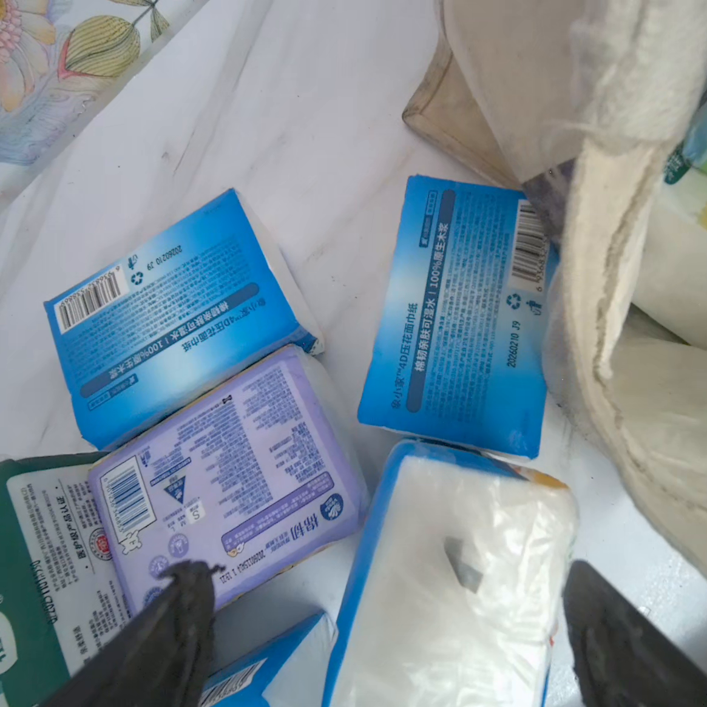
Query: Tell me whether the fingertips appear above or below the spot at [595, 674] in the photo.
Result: above
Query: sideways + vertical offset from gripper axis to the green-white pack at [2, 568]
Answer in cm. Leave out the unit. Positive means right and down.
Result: [-17.7, 7.7]
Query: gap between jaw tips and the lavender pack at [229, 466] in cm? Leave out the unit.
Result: 14.9
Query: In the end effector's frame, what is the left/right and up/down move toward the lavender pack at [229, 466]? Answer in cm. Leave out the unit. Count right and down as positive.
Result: [-8.5, 5.9]
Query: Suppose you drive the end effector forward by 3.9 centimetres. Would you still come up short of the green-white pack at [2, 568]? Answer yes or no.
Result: yes
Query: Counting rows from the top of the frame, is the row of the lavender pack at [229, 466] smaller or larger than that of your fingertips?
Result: smaller
